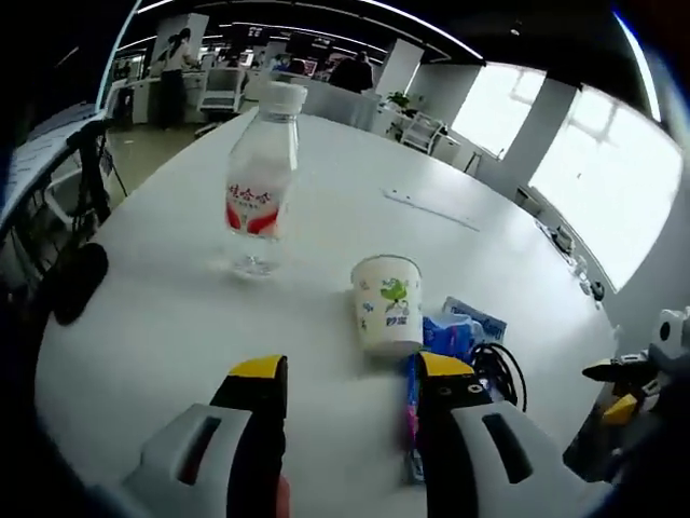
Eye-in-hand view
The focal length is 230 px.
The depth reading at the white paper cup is one hundred ninety-three millimetres.
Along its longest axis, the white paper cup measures eighty-eight millimetres.
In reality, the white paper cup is fifty-eight millimetres wide.
